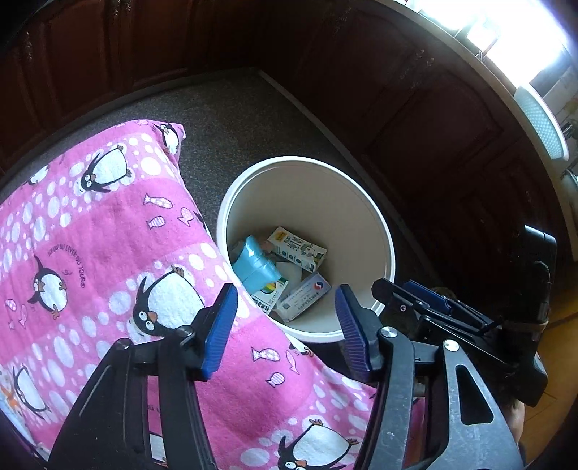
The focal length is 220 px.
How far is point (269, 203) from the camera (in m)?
0.402
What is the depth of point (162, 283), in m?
0.133
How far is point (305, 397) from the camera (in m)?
0.128
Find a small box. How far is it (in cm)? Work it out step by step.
Position in the image: (292, 247)
Opposite edges: (269, 236), (321, 262)
Size in the image = √((321 − 269)² + (262 − 236)²) = 58 px
Actual size ≈ 12.4 cm
Depth = focal length × actual size ÷ size in the image = 220 × 12.4 ÷ 58 = 47.0 cm
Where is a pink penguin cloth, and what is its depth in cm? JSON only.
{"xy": [109, 252], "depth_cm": 12.6}
